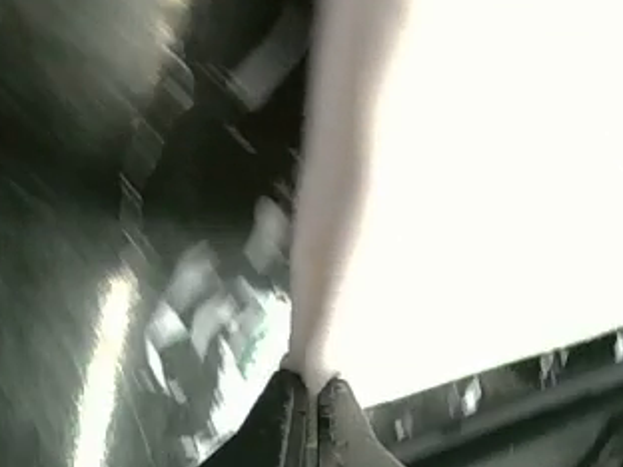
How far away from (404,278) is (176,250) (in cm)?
5.2

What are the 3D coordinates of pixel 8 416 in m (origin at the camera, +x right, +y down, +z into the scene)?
(-0.059, 0.036, 0.151)

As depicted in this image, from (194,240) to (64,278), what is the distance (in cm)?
2.6

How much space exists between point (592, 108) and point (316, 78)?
7.1 centimetres

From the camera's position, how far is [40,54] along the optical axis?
0.12 metres

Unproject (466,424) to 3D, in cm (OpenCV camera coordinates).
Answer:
(6.2, 7.6, 30.5)

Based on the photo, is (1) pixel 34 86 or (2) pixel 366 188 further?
(2) pixel 366 188

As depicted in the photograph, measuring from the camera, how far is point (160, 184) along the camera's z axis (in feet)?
0.46

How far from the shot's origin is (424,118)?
0.15m

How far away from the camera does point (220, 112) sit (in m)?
0.14

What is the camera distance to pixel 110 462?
177 millimetres

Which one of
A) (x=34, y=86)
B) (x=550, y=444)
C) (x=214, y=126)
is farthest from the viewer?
(x=550, y=444)

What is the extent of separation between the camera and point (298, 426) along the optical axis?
0.12 metres

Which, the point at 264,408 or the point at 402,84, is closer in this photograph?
the point at 264,408

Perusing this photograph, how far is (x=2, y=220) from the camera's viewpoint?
127 millimetres

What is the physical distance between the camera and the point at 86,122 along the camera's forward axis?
0.413 feet

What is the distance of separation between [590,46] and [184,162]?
90mm

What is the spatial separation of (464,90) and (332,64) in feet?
0.10

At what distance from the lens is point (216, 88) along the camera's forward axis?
0.14 m

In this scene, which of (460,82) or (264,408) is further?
(460,82)

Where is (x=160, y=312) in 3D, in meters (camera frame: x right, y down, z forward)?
(-0.031, 0.016, 0.159)

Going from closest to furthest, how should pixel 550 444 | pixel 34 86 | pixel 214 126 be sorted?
pixel 34 86
pixel 214 126
pixel 550 444
